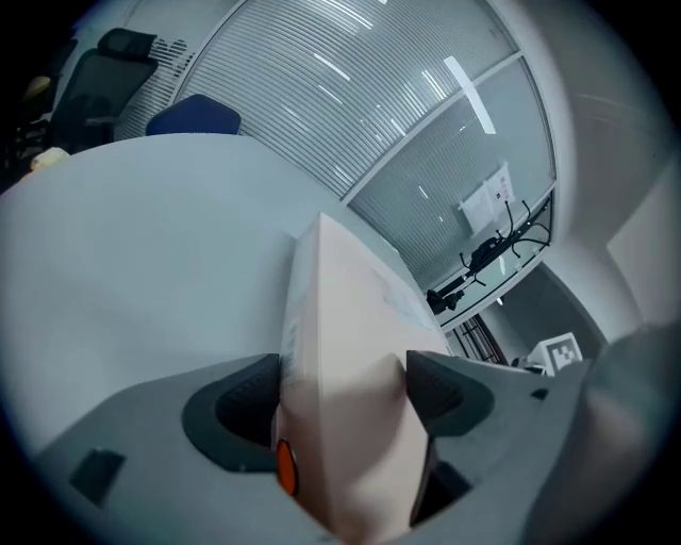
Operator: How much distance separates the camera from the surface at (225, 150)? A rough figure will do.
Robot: Estimated at 29 cm.
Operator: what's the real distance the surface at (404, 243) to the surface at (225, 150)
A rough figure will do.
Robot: Straight line: 98 cm.
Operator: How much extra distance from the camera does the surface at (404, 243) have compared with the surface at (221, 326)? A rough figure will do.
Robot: Around 86 cm deeper.
